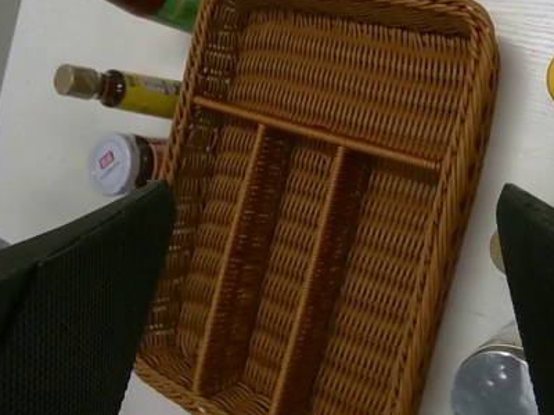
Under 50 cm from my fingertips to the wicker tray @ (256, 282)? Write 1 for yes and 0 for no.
1

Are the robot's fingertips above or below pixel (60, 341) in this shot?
In the shot, the robot's fingertips are above pixel (60, 341).

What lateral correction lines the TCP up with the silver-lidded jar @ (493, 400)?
Maybe 7 cm to the right.

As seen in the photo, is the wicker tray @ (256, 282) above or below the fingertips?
In the photo, the wicker tray @ (256, 282) is below the fingertips.

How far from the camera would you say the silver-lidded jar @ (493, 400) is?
27 cm from the camera.

